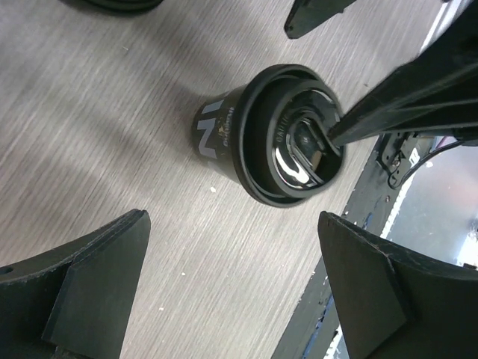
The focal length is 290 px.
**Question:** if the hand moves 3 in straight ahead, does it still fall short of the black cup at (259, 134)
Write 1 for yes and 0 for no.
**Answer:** 0

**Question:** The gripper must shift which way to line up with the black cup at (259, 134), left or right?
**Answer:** The side of the gripper that the black cup at (259, 134) is on is the right.

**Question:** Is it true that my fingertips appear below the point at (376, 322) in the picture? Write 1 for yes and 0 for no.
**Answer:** 0.

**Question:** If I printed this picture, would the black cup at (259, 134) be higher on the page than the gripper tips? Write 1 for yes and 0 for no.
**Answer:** 1.

